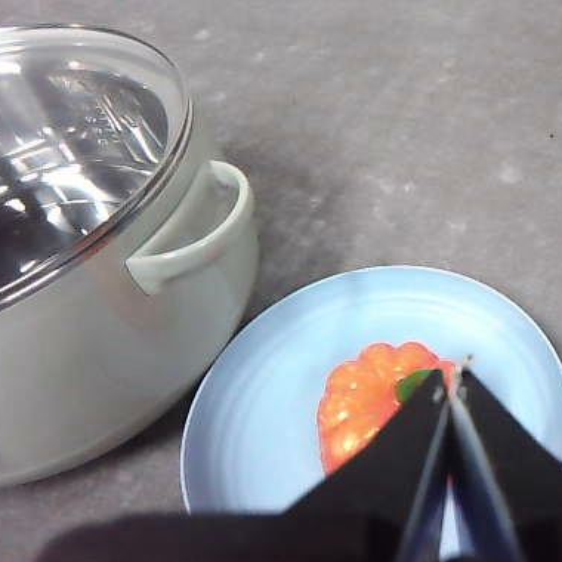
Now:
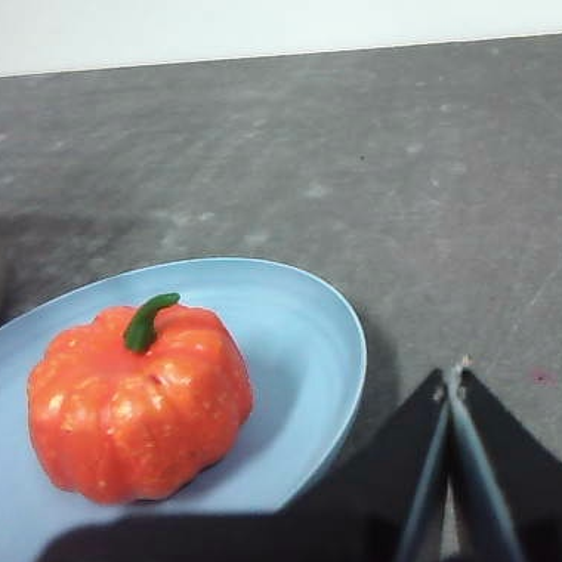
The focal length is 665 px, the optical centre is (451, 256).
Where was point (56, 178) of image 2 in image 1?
[266, 105]
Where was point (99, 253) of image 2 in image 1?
[319, 214]
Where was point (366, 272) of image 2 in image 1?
[559, 292]
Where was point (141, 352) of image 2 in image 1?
hidden
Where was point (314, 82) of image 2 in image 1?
[500, 9]
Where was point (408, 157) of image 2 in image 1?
out of view
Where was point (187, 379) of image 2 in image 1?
hidden
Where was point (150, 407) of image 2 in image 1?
hidden
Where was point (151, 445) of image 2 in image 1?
hidden
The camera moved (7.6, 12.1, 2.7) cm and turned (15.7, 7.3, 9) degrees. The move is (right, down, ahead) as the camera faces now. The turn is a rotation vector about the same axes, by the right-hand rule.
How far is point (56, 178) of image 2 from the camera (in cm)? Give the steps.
Match in image 1: (266, 105)
Lens distortion: small
Without the rotation = (266, 105) rotated by (-15.7, -7.3, -9) degrees = (167, 325)
Disparity in y = 325 - 178 = 147 px
Pixels from centre = 325 - 256 = 69 px
Depth = (focal length · move down - pixels from centre · move ahead) / disparity = (665 · 12.1 - 69 · 2.7) / 147 = (8046.5 - 186.3) / 147 = 7860.2 / 147 = 53.5 cm
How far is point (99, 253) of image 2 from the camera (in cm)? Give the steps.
Match in image 1: (319, 214)
Lens distortion: small
Without the rotation = (319, 214) rotated by (-15.7, -7.3, -9) degrees = (233, 429)
Disparity in y = 429 - 253 = 176 px
Pixels from centre = 429 - 256 = 173 px
Depth = (focal length · move down - pixels from centre · move ahead) / disparity = (665 · 12.1 - 173 · 2.7) / 176 = (8046.5 - 467.1) / 176 = 7579.4 / 176 = 43.1 cm
